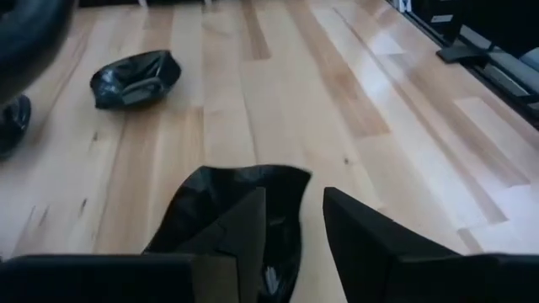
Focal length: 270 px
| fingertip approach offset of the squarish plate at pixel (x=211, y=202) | 6 cm |
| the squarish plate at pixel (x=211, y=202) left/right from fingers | left 5 cm |
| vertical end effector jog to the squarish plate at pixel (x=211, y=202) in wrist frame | down 4 cm |
